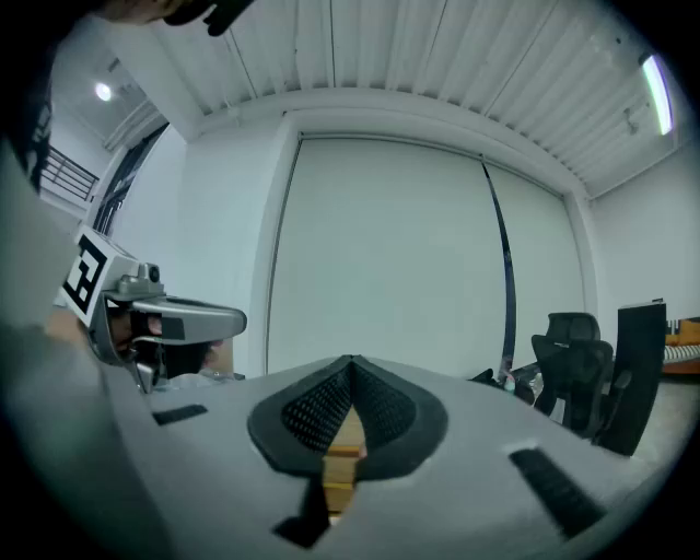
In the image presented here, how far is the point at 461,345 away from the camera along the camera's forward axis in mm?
980

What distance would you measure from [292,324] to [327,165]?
3.809 feet

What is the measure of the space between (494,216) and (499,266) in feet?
1.514

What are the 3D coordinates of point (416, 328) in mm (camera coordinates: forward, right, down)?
(980, 402, 342)

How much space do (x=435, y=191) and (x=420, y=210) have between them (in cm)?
24.8

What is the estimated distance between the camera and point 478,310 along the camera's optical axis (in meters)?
1.026

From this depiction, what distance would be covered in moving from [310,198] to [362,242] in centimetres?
48.5

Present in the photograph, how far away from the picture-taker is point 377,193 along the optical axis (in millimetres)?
1112

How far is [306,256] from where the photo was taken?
1011 mm

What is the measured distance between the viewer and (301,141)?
45.90 inches

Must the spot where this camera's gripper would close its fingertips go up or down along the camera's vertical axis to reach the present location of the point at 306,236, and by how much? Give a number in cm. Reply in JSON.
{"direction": "up", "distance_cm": 29.6}

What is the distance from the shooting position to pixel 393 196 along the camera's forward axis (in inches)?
43.91

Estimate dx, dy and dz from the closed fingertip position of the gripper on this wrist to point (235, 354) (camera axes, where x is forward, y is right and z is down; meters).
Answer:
(0.575, -0.577, 0.350)

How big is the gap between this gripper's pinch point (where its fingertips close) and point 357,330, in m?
0.894

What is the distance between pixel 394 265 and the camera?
103.6cm

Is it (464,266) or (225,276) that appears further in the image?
(464,266)

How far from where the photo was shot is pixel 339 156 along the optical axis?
115.0cm

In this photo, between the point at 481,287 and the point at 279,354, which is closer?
the point at 279,354

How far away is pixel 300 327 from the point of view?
93.3 cm

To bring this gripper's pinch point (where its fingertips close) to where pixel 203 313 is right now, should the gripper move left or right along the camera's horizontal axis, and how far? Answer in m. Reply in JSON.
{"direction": "left", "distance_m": 0.115}

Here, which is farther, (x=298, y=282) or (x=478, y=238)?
(x=478, y=238)

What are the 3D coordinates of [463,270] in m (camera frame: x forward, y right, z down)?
(1.061, 0.794, -0.027)

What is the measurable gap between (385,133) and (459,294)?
58.00 inches

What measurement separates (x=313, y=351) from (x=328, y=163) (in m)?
1.334

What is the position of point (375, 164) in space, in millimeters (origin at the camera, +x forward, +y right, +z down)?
(1154, 182, -862)
